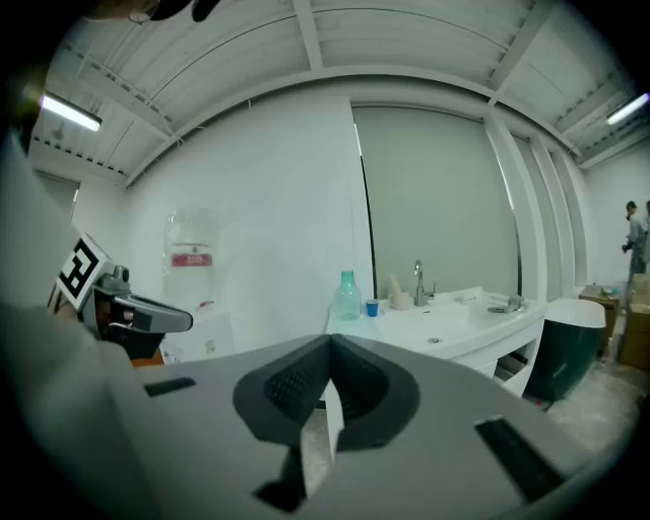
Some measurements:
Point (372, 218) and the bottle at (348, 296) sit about 22 inches from each other.
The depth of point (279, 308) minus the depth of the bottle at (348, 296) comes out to 7 inches.
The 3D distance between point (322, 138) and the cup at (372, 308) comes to 45 inches.
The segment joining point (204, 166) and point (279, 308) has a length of 58 inches.
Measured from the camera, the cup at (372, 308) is 29 inches away.
